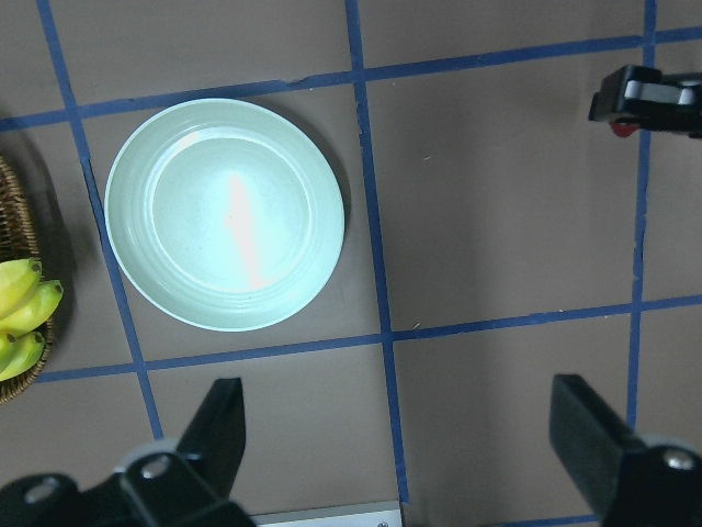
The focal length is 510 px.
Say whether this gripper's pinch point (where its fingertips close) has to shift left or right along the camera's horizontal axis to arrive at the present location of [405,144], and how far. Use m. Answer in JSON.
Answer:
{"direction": "right", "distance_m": 0.027}

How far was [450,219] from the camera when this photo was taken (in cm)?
45.6

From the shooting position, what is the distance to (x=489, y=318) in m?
0.49

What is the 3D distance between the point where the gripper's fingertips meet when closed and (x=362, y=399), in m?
0.36

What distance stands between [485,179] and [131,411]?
1.330 ft

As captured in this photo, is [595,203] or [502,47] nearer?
[502,47]

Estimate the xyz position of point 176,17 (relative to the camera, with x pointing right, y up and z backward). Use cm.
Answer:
(-14.4, 19.3, -40.3)

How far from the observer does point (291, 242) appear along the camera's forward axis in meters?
0.45

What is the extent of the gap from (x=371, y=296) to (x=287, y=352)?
0.321ft

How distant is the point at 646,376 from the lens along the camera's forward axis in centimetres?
50.8

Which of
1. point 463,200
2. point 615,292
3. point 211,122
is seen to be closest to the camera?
point 211,122

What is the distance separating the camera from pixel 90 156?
43.3cm

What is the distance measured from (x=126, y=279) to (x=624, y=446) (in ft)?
1.47

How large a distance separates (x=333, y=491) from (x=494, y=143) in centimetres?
38.6

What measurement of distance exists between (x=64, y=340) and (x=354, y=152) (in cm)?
32.5

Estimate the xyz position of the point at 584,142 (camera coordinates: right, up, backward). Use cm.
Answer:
(19.2, 10.3, -43.8)

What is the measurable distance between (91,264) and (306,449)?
274 millimetres

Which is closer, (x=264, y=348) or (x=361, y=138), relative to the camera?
(x=361, y=138)

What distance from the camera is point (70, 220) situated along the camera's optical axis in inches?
17.69

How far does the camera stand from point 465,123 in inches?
17.00

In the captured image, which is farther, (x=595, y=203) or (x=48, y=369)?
(x=48, y=369)

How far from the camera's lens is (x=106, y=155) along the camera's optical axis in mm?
434

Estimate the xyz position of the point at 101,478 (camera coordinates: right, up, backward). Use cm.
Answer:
(-26.8, -22.4, -53.1)

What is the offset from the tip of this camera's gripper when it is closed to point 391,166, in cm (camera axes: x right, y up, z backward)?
(1.6, 12.1, -28.2)

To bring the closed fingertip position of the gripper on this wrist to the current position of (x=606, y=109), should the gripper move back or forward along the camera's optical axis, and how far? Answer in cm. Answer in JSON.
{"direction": "forward", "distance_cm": 14.6}

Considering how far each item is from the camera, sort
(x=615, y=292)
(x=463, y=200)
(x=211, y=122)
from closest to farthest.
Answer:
1. (x=211, y=122)
2. (x=463, y=200)
3. (x=615, y=292)

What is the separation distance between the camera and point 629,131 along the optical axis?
1.107 ft
